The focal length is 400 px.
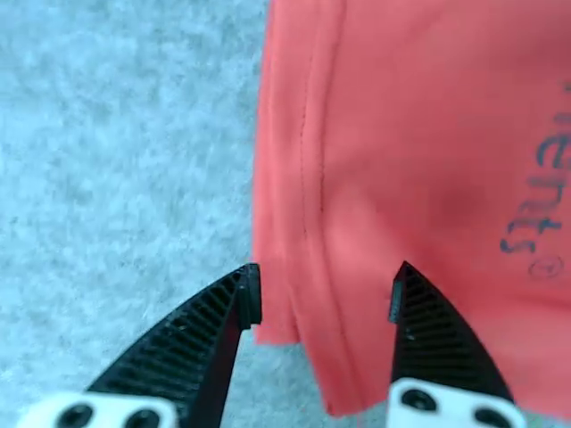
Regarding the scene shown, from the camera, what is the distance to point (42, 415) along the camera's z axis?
0.232 ft

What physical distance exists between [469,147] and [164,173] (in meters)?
0.097

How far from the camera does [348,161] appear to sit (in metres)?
0.125

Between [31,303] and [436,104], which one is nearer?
[436,104]

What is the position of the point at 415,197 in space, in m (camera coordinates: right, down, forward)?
(0.044, -0.004, 0.129)

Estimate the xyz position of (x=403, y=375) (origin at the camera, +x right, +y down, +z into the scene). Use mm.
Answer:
(26, 33, 82)

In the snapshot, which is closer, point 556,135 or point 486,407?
point 486,407

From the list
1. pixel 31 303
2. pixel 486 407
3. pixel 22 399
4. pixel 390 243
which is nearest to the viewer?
pixel 486 407

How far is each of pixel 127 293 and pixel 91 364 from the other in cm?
4.9

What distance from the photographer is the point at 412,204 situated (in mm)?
130

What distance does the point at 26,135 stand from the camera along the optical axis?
135 mm

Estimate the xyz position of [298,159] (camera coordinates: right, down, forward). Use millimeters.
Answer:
(7, -15, 124)

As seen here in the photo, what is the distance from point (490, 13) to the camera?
0.104 metres

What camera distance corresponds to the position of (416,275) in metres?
0.120

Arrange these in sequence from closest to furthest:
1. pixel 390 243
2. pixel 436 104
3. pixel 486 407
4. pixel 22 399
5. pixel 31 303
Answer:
1. pixel 486 407
2. pixel 436 104
3. pixel 390 243
4. pixel 31 303
5. pixel 22 399

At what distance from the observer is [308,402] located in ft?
0.637

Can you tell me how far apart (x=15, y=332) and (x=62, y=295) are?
1.38 inches

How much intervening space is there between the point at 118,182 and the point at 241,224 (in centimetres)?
4.5

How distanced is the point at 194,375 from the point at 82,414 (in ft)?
0.070

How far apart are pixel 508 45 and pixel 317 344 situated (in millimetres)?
117

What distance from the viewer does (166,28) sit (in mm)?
117

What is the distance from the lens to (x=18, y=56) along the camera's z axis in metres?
0.122

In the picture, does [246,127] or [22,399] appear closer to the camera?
[246,127]
